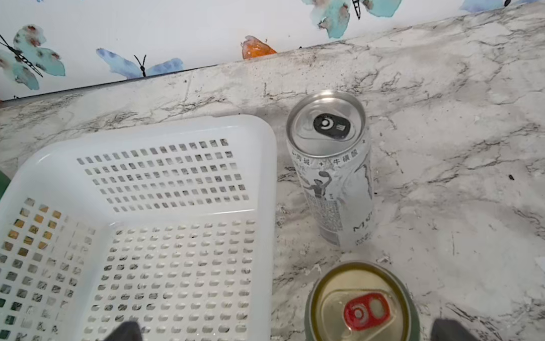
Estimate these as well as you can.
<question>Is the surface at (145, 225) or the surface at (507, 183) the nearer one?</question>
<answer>The nearer one is the surface at (507, 183).</answer>
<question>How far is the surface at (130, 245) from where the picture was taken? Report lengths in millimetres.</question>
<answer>Around 380 millimeters.</answer>
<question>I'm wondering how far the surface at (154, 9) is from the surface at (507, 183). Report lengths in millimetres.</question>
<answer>It comes to 482 millimeters.</answer>
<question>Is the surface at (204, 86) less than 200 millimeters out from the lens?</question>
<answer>No</answer>
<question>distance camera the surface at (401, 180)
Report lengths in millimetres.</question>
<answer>The surface at (401, 180) sits about 345 millimeters away.</answer>
